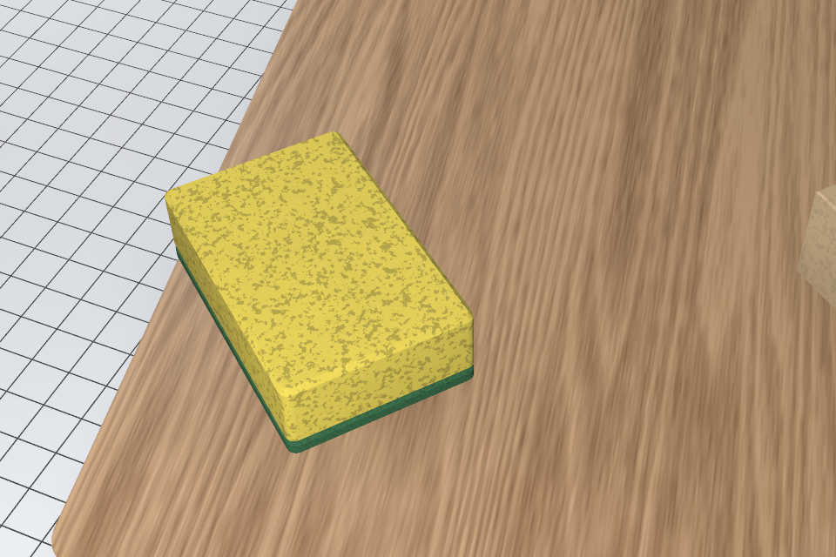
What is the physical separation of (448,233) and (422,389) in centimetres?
8.5

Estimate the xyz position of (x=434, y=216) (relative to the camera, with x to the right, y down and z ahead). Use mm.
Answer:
(7, -25, 580)

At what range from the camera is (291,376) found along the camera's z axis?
48.0cm

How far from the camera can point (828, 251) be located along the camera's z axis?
52.9 cm

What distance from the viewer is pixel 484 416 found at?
51.0 cm

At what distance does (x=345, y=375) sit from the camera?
484 mm

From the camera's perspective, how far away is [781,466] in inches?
19.37

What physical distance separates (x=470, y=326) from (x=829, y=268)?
140mm

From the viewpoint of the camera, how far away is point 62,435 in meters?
0.51

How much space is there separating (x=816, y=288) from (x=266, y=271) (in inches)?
8.22

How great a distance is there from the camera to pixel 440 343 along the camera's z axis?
19.58 inches

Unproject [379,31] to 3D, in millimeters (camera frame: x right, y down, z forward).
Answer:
(-18, -115, 665)

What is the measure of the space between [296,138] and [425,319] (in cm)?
15.1

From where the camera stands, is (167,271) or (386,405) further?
(167,271)

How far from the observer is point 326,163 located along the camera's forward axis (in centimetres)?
55.2

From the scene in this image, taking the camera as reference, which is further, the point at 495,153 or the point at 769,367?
the point at 495,153

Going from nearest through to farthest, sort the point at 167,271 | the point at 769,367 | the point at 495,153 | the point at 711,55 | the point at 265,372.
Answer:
1. the point at 265,372
2. the point at 769,367
3. the point at 167,271
4. the point at 495,153
5. the point at 711,55
